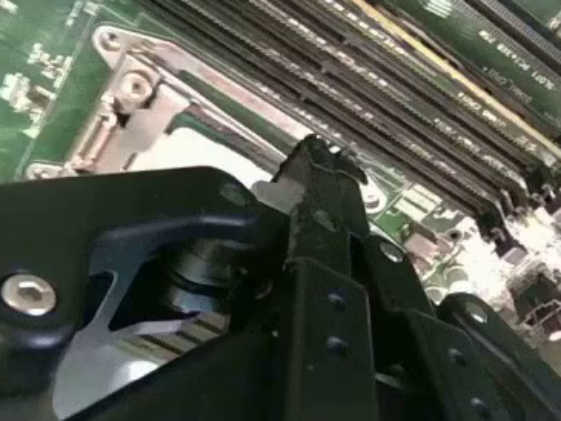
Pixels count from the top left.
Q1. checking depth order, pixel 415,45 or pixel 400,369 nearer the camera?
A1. Pixel 400,369, by the look of it.

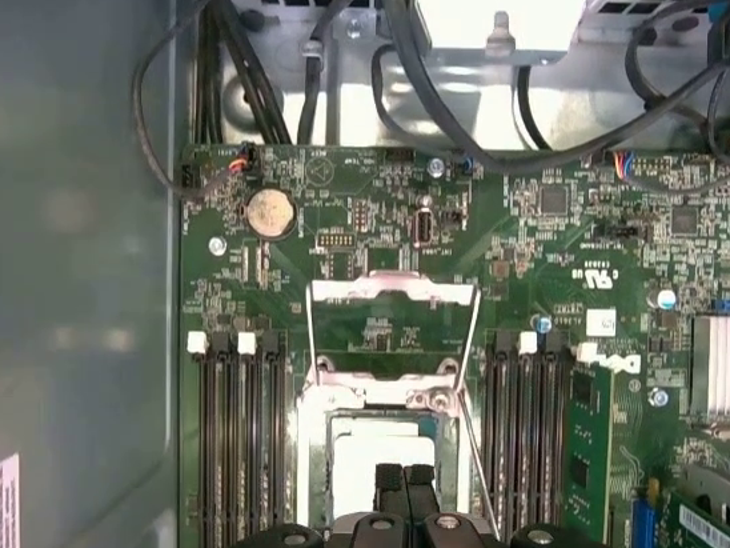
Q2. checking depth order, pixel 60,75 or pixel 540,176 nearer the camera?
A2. Pixel 60,75, by the look of it.

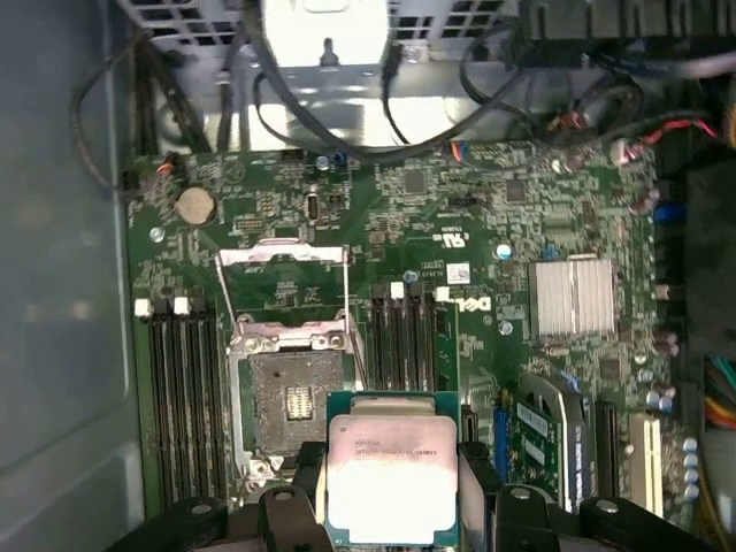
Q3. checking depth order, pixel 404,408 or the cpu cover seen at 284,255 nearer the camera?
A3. Pixel 404,408, by the look of it.

